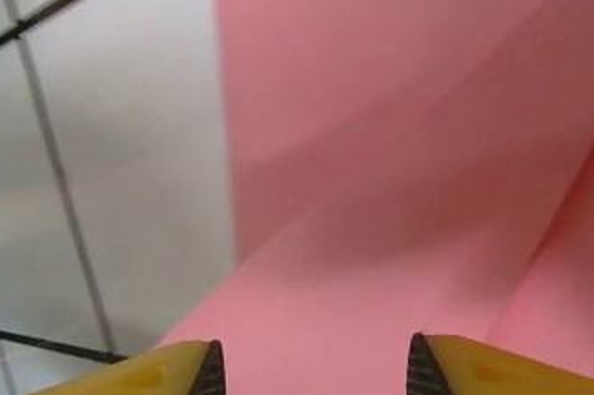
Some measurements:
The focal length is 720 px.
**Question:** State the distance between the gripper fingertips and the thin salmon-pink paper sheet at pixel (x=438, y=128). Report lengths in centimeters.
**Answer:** 4.0

